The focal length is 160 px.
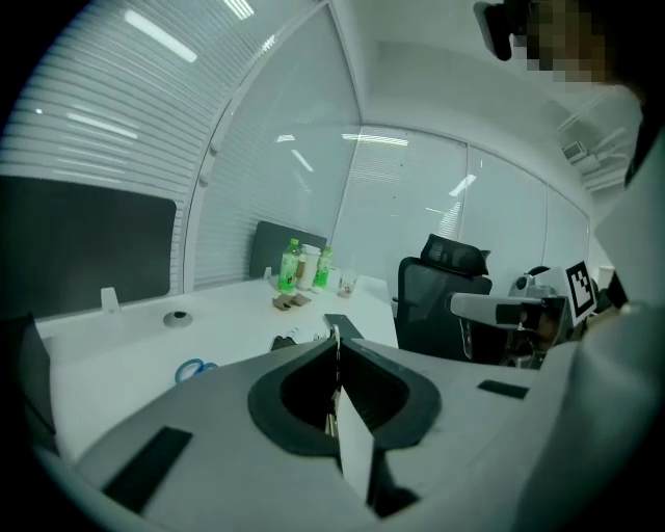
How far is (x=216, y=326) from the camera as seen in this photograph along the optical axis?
0.29 metres

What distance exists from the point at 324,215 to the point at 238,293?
0.92 metres

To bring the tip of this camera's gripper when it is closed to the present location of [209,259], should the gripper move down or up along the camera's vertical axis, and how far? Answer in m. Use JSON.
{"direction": "up", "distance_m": 0.065}

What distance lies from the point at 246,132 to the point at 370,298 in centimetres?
88.1

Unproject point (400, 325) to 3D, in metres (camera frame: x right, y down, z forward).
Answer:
(0.327, 0.320, 0.731)

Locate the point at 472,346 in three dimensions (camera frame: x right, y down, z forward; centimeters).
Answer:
(16.8, 10.4, 14.3)

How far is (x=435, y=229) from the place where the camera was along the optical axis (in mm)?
1293

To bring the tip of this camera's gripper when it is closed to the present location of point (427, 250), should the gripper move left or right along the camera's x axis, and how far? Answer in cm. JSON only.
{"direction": "right", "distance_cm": 43.9}

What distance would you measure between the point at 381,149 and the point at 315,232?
115.1 cm

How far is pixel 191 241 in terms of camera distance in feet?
1.12

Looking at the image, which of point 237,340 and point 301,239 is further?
point 301,239

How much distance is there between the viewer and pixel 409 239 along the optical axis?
1361 mm

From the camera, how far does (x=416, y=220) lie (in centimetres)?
133.7

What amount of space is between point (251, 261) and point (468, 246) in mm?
1044

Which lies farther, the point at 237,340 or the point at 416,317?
the point at 416,317

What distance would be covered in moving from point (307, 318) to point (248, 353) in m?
0.21

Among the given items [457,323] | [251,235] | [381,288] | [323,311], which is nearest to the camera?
[323,311]

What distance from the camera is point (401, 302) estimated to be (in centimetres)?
73.6

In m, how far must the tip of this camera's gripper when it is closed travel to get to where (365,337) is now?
0.35

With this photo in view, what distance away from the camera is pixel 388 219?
1.40 m

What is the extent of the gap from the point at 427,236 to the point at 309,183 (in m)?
1.12

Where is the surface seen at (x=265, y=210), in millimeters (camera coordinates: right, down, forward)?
(-300, -223, 616)

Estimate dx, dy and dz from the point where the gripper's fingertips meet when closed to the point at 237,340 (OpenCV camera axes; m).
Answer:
(-0.211, 0.107, 0.163)

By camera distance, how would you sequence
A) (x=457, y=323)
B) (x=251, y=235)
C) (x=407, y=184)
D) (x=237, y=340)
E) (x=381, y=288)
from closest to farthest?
(x=237, y=340) < (x=251, y=235) < (x=457, y=323) < (x=381, y=288) < (x=407, y=184)

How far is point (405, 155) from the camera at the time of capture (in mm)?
1316

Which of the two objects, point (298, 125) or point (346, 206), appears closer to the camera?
point (298, 125)

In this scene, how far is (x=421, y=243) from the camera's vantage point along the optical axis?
1.33 m
